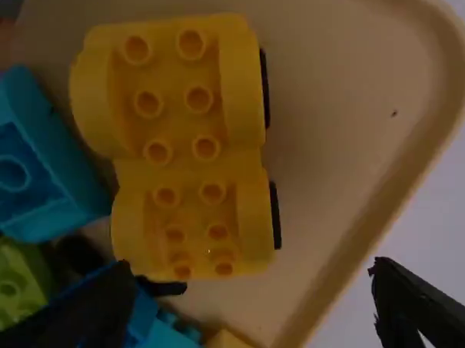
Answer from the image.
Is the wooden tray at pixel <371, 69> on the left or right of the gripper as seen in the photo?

Confirmed: right.

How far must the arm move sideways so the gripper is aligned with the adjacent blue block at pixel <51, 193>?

Roughly 7.2 cm to the left.

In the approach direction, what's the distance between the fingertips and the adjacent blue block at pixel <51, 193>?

2.1 cm in the pointing direction.

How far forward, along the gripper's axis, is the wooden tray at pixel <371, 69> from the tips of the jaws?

I'd say 4.8 cm.

